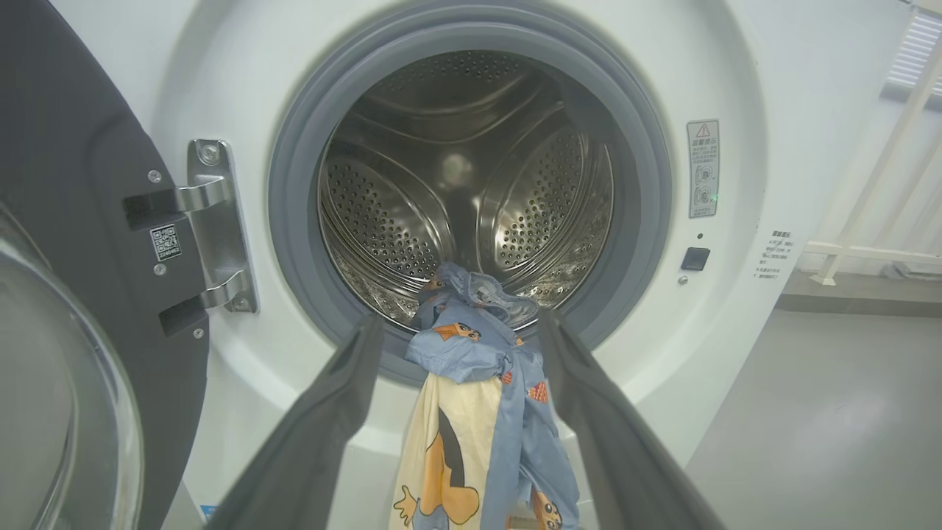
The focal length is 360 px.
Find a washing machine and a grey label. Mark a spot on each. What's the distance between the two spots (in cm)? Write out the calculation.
Washing machine: at (443, 146), depth ≈ 58.8 cm
Grey label: at (701, 129), depth ≈ 27.9 cm
Offset in the image plane ≈ 24.9 cm
Depth offset = 58.8 - 27.9 = 30.9 cm
Straight-line distance = √(offset in the image plane² + depth offset²) = √(24.9² + 30.9²) = 39.7 cm
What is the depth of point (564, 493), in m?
0.361
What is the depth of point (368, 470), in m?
0.387
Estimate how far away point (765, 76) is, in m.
0.249
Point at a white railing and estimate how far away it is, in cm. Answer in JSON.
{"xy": [842, 249], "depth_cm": 131.9}
